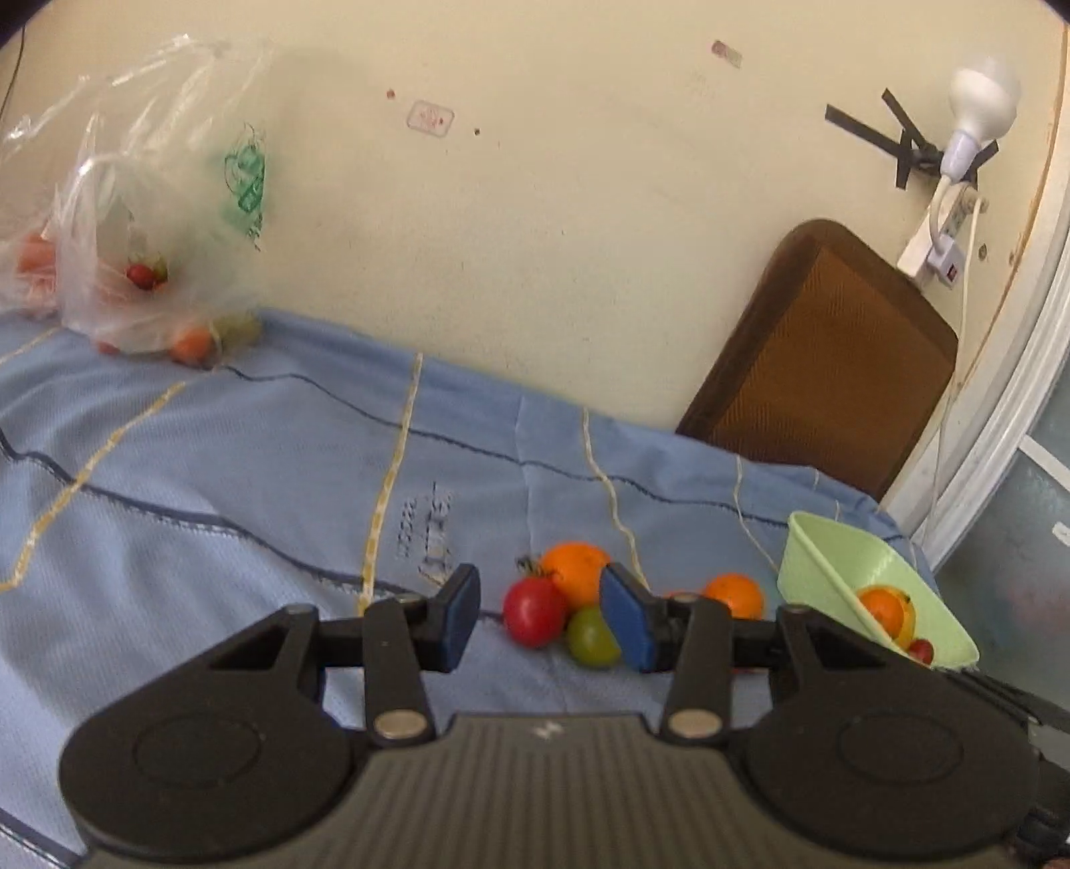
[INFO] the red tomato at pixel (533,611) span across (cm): 2.7
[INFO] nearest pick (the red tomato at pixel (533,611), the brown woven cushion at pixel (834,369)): red tomato
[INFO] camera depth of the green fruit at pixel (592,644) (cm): 20.2
